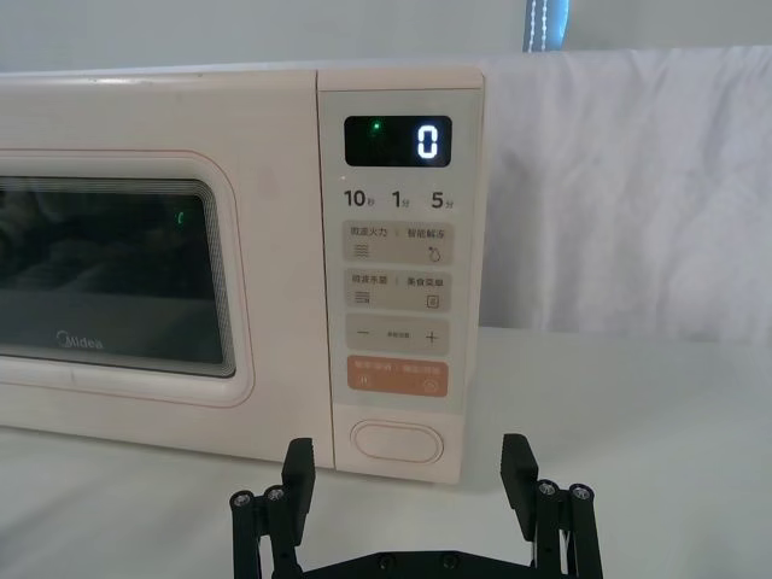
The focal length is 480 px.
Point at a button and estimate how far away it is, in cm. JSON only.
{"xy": [379, 439], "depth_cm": 29.3}
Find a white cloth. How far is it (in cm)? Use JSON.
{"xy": [631, 157], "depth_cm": 54.4}
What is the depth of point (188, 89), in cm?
23.8
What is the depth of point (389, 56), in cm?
77.9
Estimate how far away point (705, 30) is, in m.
0.683
